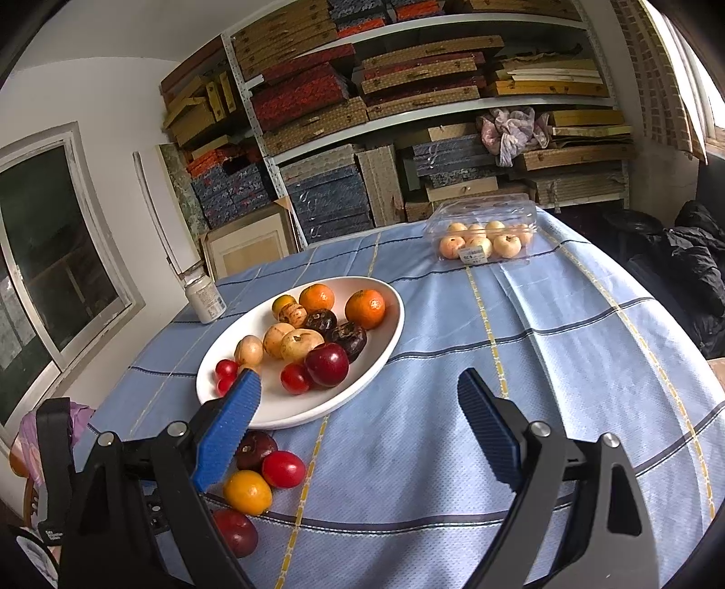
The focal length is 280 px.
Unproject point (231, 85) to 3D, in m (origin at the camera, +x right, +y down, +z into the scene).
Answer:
(-0.714, -1.198, 1.098)

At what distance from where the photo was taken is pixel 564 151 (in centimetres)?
83.5

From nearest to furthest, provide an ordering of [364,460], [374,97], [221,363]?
[364,460]
[221,363]
[374,97]

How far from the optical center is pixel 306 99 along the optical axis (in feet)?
3.239

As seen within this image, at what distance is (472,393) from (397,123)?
128.1 centimetres

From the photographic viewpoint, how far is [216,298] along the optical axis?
50.3cm

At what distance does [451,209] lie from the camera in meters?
0.414

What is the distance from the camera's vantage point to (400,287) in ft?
1.284

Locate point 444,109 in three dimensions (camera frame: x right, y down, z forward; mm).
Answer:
(382, -839, 988)

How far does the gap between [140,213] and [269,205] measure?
0.766 meters

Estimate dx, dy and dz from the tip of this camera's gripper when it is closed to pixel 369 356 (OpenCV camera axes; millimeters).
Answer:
(10, 21, 145)

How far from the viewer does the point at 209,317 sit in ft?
1.621

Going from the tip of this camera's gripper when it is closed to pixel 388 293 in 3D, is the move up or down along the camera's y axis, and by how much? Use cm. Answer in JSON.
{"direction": "up", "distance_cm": 4.2}

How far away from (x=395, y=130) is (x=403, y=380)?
1317mm

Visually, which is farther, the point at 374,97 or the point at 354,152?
the point at 354,152

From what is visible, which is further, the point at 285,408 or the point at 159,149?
the point at 159,149

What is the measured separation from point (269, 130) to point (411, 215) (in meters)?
0.826

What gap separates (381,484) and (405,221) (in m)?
1.311

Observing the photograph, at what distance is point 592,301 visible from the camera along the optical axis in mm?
227

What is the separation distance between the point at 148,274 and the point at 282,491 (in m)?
1.502

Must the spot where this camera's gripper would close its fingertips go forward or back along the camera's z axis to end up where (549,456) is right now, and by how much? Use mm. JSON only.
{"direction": "back", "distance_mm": 78}

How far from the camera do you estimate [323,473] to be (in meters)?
0.184

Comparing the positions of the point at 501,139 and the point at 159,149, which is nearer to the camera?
the point at 501,139

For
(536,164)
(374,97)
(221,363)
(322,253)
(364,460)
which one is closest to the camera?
(364,460)

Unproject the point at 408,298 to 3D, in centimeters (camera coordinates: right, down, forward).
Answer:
(6.6, 0.0, 35.8)

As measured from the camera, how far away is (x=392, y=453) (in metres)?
0.185

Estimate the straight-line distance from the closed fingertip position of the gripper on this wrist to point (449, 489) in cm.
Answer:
10.7
